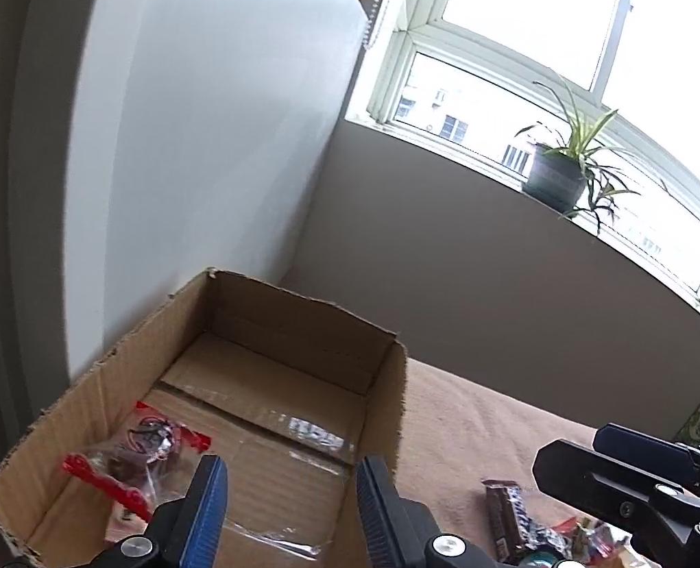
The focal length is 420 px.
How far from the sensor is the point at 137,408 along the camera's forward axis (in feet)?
0.81

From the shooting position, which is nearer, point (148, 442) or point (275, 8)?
point (148, 442)

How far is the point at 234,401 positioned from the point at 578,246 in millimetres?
726

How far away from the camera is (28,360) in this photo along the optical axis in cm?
18.6

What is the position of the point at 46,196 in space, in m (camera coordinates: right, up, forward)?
(-0.126, 0.044, 0.144)

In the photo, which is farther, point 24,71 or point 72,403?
point 72,403

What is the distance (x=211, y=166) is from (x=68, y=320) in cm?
17.3

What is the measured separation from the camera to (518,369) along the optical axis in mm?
854

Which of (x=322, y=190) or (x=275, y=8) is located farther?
(x=322, y=190)

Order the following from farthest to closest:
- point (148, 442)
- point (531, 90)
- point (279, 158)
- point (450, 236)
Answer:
1. point (531, 90)
2. point (450, 236)
3. point (279, 158)
4. point (148, 442)

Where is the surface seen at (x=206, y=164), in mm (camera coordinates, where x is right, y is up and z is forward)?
(-103, 93, 295)

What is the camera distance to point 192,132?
0.829 ft

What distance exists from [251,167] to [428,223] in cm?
45.1

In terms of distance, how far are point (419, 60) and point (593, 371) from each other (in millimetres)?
1144

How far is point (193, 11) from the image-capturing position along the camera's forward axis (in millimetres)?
189

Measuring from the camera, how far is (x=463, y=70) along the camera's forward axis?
134.3cm

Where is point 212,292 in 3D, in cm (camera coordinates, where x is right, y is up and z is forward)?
(-11.0, -0.5, 32.9)

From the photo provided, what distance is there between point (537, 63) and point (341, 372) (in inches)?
56.65

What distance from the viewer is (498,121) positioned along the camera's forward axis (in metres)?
1.39

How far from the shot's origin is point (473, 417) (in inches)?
14.75

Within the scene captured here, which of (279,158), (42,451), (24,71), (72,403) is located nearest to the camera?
(24,71)

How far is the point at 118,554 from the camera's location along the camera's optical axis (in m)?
0.06

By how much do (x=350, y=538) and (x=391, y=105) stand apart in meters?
1.42
